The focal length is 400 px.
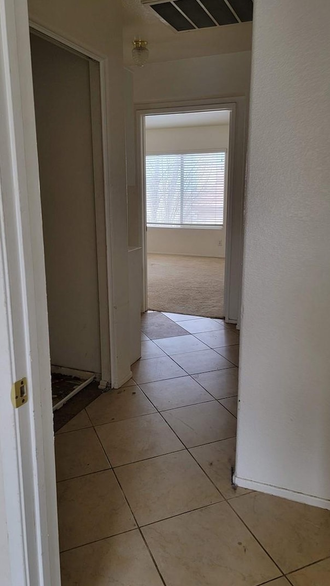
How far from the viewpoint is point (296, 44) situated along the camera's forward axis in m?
1.38

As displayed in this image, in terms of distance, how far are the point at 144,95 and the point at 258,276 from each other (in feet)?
9.53

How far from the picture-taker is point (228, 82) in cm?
351

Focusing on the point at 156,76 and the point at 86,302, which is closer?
the point at 86,302

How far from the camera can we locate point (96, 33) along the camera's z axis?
2143 millimetres

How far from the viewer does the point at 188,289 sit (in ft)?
17.9

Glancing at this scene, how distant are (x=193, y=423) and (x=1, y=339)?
1715mm

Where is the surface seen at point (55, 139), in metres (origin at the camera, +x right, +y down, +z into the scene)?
(-0.69, -0.97, 2.51)

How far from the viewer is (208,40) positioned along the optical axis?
10.3 feet

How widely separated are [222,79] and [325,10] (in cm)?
238

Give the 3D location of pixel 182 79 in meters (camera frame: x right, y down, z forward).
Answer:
(0.16, -1.96, 3.63)

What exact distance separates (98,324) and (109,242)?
22.9 inches

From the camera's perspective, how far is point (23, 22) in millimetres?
762

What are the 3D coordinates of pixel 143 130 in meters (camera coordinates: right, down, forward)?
(-0.22, -1.68, 4.09)

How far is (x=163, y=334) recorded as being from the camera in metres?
3.76

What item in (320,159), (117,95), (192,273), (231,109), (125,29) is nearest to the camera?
(320,159)

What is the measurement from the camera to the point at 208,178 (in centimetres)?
768

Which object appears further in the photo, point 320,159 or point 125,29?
point 125,29

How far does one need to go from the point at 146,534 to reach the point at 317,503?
73 centimetres

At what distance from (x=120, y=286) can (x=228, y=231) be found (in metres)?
1.67

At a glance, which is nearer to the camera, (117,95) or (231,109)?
(117,95)

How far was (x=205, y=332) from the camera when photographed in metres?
3.81

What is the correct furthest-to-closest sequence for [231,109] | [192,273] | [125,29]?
[192,273], [231,109], [125,29]
